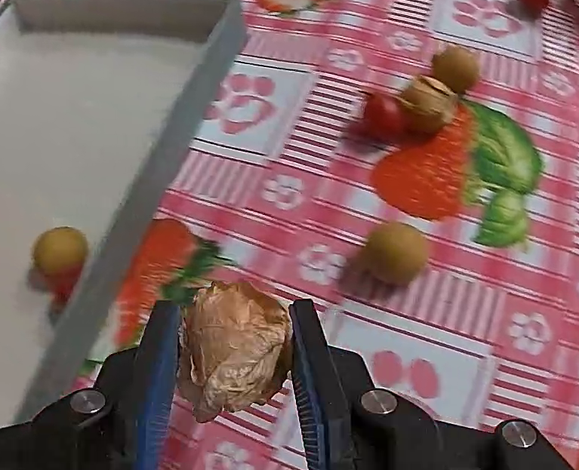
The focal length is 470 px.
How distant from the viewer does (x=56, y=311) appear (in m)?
0.204

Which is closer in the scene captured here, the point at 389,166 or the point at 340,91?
the point at 389,166

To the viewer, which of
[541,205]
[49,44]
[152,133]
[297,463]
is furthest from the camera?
[49,44]

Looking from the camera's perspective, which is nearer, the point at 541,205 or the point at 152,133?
the point at 541,205

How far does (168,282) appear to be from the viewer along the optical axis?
20.8 centimetres

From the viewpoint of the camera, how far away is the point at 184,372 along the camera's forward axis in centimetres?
11.4

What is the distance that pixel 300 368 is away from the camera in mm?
101

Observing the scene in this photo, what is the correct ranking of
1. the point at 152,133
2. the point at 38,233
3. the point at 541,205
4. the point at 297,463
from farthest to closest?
the point at 152,133
the point at 38,233
the point at 541,205
the point at 297,463

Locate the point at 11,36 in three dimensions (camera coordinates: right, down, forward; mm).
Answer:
(-224, -160, 305)

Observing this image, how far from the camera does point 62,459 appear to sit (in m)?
0.063

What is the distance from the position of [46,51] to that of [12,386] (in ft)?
0.802

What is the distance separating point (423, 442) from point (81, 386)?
6.64 inches

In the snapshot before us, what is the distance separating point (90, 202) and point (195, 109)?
0.246ft

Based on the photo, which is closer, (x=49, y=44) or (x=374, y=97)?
(x=374, y=97)

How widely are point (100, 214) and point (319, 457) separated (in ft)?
0.620

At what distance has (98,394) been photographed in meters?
0.080

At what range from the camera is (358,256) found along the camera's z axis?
0.667 feet

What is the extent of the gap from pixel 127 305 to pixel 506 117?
0.214 m

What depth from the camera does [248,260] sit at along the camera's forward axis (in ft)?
0.684

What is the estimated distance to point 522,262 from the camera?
19.1 centimetres

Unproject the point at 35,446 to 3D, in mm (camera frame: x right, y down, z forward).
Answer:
(-40, 36, 63)

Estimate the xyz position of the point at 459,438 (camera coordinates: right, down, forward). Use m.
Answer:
(0.033, 0.039, 0.078)

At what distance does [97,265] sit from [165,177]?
0.201ft
